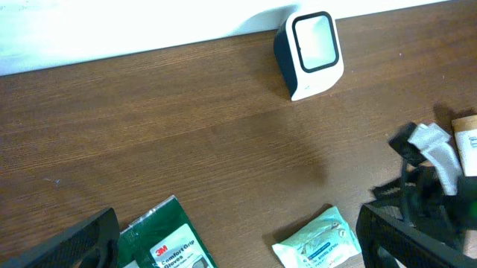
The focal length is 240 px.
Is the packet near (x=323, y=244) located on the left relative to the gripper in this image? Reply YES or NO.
NO
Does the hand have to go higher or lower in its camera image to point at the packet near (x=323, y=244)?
down
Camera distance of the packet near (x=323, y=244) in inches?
14.1 in
